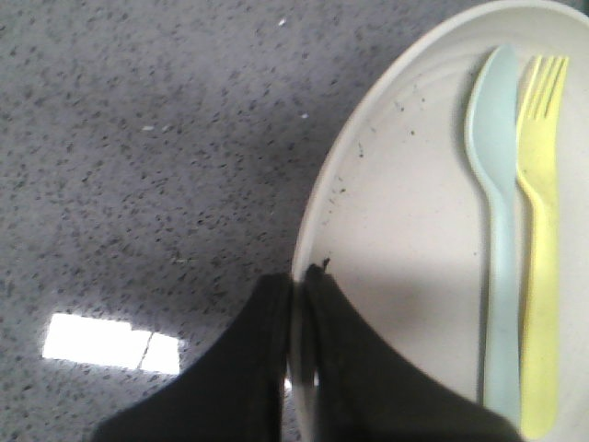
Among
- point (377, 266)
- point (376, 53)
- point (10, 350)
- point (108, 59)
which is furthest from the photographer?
point (376, 53)

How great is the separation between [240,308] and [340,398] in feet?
0.528

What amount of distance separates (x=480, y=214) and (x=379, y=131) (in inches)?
2.48

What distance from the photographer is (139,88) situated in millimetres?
226

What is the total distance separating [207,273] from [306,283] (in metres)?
0.114

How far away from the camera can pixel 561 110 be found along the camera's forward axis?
19.6 cm

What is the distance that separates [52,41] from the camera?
22.2cm

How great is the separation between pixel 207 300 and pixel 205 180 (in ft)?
0.195

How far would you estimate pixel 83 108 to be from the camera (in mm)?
221

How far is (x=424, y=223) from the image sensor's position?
0.172 metres

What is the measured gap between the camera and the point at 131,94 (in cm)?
22.5

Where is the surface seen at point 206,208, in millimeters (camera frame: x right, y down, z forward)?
(-44, 4, 225)

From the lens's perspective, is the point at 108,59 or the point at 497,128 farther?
the point at 108,59

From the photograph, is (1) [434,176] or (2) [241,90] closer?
(1) [434,176]

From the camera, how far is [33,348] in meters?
0.206

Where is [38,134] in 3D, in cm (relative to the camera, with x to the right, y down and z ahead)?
(-12.2, -3.1, 21.6)

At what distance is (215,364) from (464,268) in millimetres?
135

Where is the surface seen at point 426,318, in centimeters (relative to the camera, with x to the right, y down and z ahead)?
(5.1, 4.6, 17.6)

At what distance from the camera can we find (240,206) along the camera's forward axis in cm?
22.7

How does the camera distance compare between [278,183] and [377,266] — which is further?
[278,183]

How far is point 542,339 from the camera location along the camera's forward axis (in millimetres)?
194

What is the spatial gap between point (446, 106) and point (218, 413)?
0.146 meters

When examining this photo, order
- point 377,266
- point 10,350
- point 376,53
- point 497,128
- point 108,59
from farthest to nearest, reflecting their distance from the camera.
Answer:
point 376,53 → point 108,59 → point 10,350 → point 497,128 → point 377,266
